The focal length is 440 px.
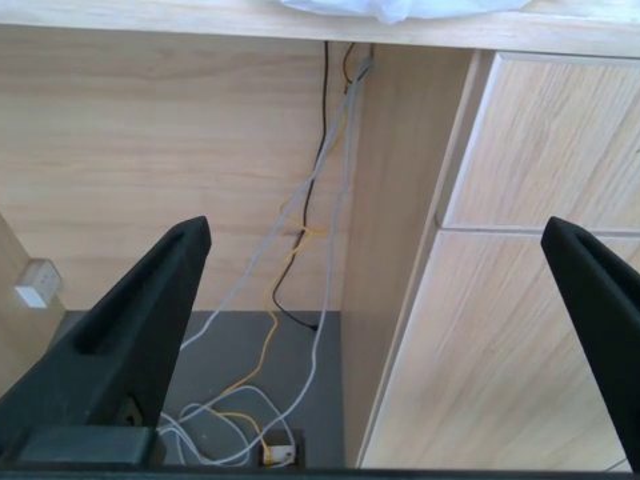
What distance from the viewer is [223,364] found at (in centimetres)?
107.8

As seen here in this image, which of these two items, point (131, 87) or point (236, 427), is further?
point (236, 427)

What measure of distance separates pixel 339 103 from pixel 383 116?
0.683ft

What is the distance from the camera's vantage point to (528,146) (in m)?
0.29

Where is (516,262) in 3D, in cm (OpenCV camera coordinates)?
(16.3, 1.9, 36.0)

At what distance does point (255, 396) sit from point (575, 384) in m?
0.72

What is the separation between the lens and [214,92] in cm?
74.6

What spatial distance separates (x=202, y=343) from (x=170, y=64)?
0.66 meters

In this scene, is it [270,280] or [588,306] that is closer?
[588,306]

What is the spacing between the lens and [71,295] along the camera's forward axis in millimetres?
1141

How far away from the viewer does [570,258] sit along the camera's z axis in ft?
0.38

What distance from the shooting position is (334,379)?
1.05 m

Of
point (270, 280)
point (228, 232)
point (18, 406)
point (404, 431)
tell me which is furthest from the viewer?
point (270, 280)

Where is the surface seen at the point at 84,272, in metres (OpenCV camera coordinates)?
(-0.553, 0.079, 1.080)

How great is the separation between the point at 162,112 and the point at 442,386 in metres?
0.62

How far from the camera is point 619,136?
0.913ft

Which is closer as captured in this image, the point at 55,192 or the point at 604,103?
the point at 604,103

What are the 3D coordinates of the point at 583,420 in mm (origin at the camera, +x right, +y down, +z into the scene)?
(361, 248, 583)

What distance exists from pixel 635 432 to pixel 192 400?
1.06 meters

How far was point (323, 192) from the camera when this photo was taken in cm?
88.3

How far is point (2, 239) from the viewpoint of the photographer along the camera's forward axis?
0.94 meters

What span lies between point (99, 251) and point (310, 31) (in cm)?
93.2

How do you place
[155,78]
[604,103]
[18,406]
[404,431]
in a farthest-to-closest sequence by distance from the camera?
[155,78] > [404,431] > [604,103] > [18,406]
